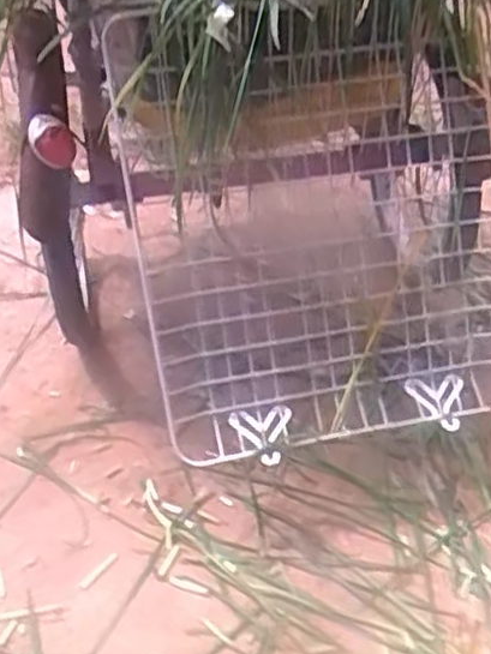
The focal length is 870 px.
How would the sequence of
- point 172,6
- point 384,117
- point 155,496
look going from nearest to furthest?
point 172,6 → point 384,117 → point 155,496

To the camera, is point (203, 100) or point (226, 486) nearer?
point (203, 100)

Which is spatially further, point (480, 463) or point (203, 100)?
point (480, 463)

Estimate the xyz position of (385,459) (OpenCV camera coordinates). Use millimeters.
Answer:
(188, 177, 1157)

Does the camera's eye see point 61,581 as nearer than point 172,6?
No

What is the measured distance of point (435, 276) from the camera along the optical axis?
1.056 meters

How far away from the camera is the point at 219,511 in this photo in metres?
1.115

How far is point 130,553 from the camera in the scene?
1073 millimetres

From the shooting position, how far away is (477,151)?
3.521ft

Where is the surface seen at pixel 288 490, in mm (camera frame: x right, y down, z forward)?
(57, 215, 1138)

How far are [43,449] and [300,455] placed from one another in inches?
14.62

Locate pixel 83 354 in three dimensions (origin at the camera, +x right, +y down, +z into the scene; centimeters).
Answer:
(-25.2, 4.3, 135.8)

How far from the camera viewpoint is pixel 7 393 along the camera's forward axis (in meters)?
1.341

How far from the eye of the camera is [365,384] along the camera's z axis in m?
1.100

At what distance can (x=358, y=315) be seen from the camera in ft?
3.439

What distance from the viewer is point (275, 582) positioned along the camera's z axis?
102.6 cm

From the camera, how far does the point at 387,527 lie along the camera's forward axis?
3.557ft

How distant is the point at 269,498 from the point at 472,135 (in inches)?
20.64

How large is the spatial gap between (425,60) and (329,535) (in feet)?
1.974

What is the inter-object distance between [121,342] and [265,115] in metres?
0.514

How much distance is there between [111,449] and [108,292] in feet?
1.228

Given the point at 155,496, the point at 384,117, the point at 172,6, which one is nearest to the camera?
the point at 172,6

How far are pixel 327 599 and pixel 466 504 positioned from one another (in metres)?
0.241
